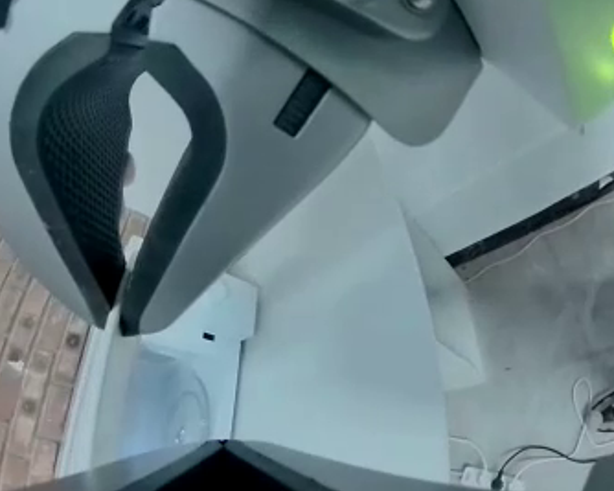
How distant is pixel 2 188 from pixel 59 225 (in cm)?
2.1

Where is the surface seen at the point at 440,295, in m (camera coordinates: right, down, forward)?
(0.388, 0.129, 0.797)

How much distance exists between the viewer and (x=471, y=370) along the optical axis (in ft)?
2.52

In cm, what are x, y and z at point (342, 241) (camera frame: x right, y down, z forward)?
(5.1, -0.6, 41.2)

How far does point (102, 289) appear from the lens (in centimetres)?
8.0

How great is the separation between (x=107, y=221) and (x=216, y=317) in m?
0.36

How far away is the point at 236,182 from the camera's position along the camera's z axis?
8.0cm

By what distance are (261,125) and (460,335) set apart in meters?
0.88

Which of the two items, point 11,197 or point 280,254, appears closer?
point 11,197

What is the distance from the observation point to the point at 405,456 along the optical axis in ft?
0.71

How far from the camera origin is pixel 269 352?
0.40m

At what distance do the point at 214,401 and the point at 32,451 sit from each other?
1.326 feet

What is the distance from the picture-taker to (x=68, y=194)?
0.07m

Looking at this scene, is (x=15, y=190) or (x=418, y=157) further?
(x=418, y=157)

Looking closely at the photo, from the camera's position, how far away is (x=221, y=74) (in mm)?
65

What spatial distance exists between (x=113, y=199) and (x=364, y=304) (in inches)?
11.77

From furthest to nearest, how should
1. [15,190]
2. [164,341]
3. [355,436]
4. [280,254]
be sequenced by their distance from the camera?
[280,254]
[164,341]
[355,436]
[15,190]

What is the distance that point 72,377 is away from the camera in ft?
1.33

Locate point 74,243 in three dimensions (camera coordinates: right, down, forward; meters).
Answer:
(-0.072, -0.004, 0.069)

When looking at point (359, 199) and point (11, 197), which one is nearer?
point (11, 197)

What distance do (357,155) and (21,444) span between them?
823mm

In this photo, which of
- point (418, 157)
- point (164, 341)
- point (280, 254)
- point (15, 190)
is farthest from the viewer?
point (418, 157)

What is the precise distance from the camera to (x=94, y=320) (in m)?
0.08
